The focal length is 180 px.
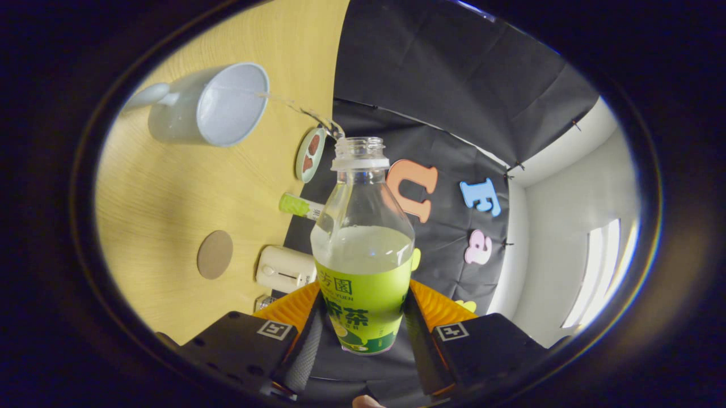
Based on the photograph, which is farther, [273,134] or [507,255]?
[507,255]

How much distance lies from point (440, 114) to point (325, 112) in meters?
0.626

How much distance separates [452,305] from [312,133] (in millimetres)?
687

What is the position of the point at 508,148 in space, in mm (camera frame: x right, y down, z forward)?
(1011, -494, 951)

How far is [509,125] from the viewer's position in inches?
30.34

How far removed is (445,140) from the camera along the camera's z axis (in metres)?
0.986

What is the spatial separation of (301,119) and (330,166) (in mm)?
343

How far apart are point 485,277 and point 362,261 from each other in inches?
54.14

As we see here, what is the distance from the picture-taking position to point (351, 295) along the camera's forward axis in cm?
9.4

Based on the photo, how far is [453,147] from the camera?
3.289ft

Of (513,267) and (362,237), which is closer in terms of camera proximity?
(362,237)

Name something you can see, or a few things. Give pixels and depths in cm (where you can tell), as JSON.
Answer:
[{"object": "counter", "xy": [164, 192]}, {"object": "round brown coaster", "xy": [215, 254]}, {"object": "bottle", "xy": [363, 249], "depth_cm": 9.2}, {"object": "cup", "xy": [210, 105]}, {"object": "small round dish", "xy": [309, 154]}]

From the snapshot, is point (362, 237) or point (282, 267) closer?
point (362, 237)

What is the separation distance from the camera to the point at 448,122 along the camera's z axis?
887mm

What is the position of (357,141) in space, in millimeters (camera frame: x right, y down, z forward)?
(-6, -43, 97)

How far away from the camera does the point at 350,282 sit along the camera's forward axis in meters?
0.092

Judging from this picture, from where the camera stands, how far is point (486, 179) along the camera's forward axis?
1.094 metres

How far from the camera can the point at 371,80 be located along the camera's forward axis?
687 mm
